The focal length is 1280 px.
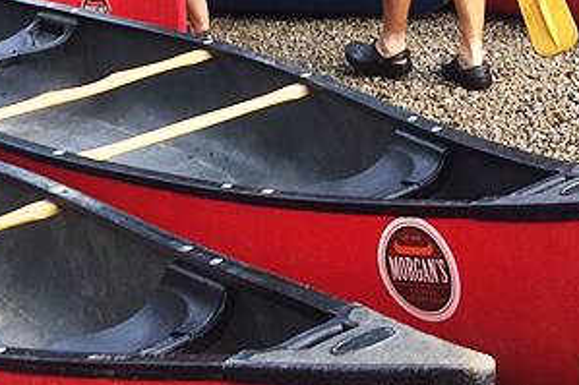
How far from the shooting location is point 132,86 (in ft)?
16.7

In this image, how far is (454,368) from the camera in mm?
2414

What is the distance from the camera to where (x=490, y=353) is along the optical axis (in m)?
3.45

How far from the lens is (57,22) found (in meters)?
5.31

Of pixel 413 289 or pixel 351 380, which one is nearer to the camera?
pixel 351 380

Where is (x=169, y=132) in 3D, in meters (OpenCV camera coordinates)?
(-0.41, -0.21, 4.36)

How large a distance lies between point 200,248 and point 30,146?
130 cm

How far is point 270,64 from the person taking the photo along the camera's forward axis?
179 inches

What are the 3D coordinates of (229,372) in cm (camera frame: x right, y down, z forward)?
(-12, 36, 258)

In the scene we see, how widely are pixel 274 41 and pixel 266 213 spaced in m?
2.94

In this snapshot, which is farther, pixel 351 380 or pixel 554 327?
pixel 554 327

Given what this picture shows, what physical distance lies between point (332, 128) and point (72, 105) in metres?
1.39

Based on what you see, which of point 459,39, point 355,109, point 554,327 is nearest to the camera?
point 554,327

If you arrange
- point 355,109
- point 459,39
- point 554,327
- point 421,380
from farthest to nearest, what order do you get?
point 459,39, point 355,109, point 554,327, point 421,380

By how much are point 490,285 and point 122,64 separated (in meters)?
2.26

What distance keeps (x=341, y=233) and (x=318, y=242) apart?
3.8 inches

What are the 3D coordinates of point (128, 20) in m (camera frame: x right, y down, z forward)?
(-0.66, -0.71, 5.23)

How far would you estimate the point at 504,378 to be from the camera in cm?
351

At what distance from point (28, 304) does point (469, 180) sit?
1355mm

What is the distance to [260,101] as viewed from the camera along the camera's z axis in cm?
436

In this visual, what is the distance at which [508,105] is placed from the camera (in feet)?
18.3

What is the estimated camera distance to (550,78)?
586 centimetres

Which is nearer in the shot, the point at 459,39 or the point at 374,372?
the point at 374,372
